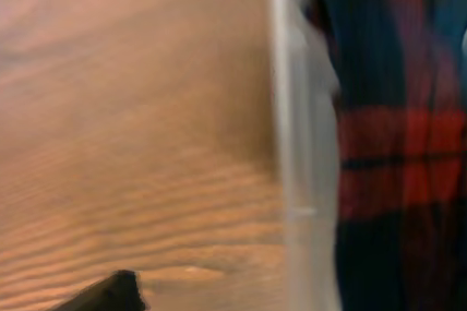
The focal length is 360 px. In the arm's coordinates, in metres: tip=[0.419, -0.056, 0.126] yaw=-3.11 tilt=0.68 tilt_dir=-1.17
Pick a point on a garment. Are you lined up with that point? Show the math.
Garment: at (463, 123)
Where the gripper would land if lowered vertically: (341, 253)
Offset right in the picture ~ 0.071 m
Offset up in the picture ~ 0.074 m
Picture right, in the arm's axes = (cos(yaw), sin(yaw)) = (cos(-3.11), sin(-3.11)) = (-1.000, -0.032)
Picture up, in the arm's axes = (-sin(yaw), cos(yaw)) = (0.032, -1.000)
Move = offset right * picture right + offset up * picture up = 0.071 * (-1.000, -0.032) + 0.074 * (0.032, -1.000) = (-0.069, -0.076) m
Target = tip + move = (0.419, -0.056) + (-0.069, -0.076) = (0.350, -0.132) m
Distance to move = sqrt((-0.069)**2 + (-0.076)**2) = 0.103 m
Lined up (within 0.02 m)? 0.103 >= 0.02, so no
